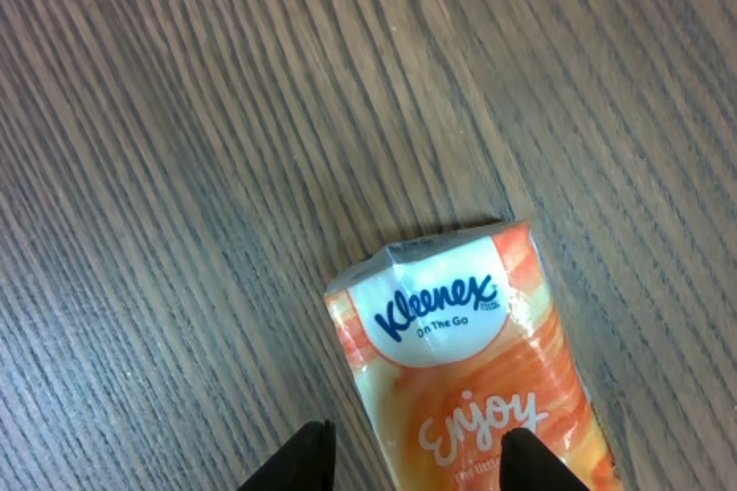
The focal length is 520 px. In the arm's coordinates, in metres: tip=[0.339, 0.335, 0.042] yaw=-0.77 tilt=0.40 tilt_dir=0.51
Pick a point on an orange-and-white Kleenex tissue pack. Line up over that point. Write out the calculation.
Orange-and-white Kleenex tissue pack: pixel (442, 311)
Spot straight below the gripper: (407, 414)
Gap right in the picture ≈ 0.007 m
Gap up in the picture ≈ 0.024 m
Picture right, in the arm's axes = (cos(yaw), sin(yaw)) = (cos(-0.77), sin(-0.77)) = (0.718, -0.696)
Picture up, in the arm's axes = (-sin(yaw), cos(yaw)) = (0.696, 0.718)
Move = gap right × picture right + gap up × picture up = 0.007 × (0.718, -0.696) + 0.024 × (0.696, 0.718) = (0.022, 0.012) m
Goal = tip + move = (0.339, 0.335) + (0.022, 0.012) = (0.361, 0.347) m
Distance to move = √(0.022² + 0.012²) = 0.025 m
Lined up before the move (within 0.02 m)? 0.025 ≥ 0.02, so no
